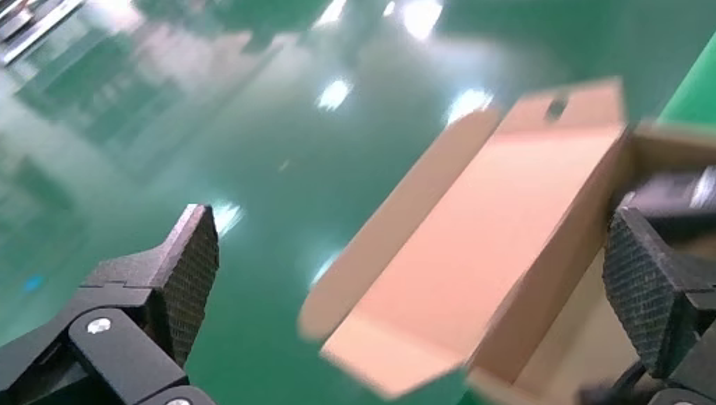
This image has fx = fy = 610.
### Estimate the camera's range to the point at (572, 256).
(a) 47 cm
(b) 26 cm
a

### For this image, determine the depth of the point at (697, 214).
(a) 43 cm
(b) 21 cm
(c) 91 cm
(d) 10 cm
a

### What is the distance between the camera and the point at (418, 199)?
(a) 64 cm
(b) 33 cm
a

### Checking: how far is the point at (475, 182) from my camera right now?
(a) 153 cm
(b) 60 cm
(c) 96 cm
b

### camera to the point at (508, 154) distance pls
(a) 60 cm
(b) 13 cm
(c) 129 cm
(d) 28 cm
a

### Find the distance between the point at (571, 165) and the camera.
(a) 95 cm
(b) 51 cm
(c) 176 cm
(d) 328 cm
b

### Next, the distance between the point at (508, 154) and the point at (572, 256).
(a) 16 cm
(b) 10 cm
a

